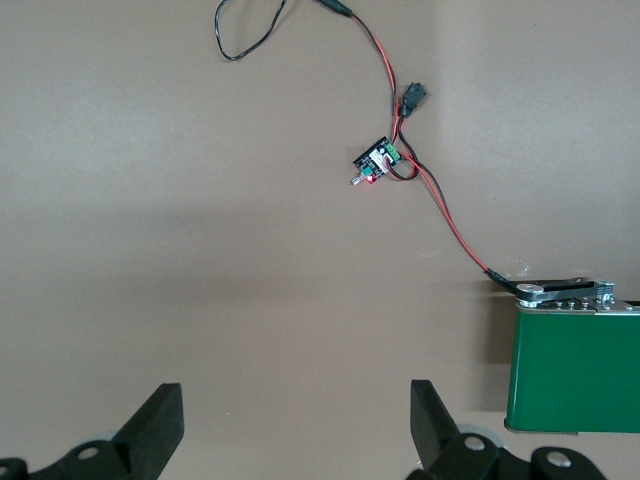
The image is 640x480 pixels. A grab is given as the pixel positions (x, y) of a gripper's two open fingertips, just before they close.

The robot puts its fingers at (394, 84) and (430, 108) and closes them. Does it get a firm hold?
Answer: Yes

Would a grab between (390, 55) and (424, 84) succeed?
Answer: No

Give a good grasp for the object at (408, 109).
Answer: [[395, 89], [423, 111]]

